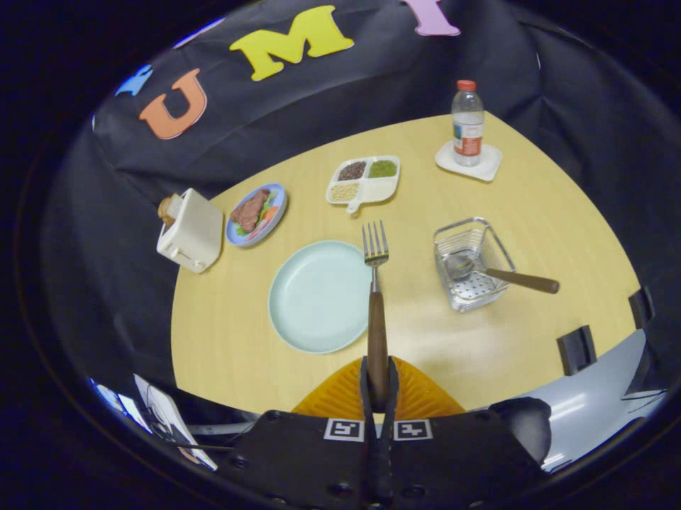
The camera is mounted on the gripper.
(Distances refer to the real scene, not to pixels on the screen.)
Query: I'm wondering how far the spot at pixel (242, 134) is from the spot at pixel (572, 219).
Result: About 0.988 meters
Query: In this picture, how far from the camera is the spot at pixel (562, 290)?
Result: About 0.202 meters
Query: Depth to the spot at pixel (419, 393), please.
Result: About 0.084 meters
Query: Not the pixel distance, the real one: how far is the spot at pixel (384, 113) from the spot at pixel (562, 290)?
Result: About 0.804 meters
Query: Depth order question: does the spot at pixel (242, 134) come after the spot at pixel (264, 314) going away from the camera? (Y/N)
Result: Y
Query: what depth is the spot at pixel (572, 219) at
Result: About 0.235 meters
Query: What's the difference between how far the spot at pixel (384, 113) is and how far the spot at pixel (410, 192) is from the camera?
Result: About 0.232 meters
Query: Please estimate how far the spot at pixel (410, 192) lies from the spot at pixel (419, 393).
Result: About 0.416 meters
